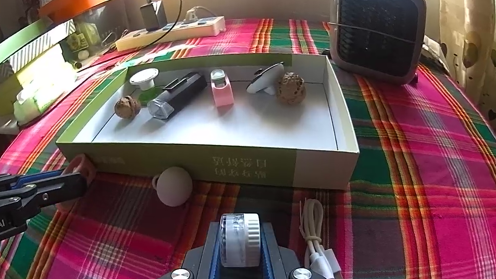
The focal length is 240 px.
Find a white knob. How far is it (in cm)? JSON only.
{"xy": [173, 185], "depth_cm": 14.3}
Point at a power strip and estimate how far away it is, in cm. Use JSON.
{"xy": [173, 34], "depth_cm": 41.5}
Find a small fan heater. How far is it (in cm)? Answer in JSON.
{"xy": [376, 29], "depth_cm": 19.5}
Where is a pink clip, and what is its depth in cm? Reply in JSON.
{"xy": [81, 164], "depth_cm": 15.7}
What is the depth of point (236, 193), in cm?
15.8
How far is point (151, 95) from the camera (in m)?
0.244
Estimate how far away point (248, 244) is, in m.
0.103
